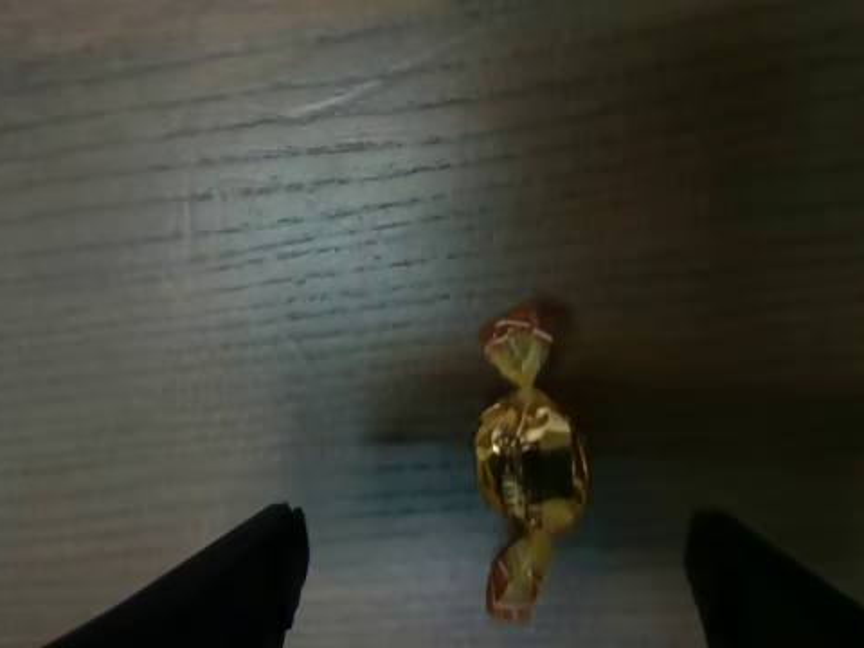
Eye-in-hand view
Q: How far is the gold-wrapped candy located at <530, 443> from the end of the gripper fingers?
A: 0.012m.
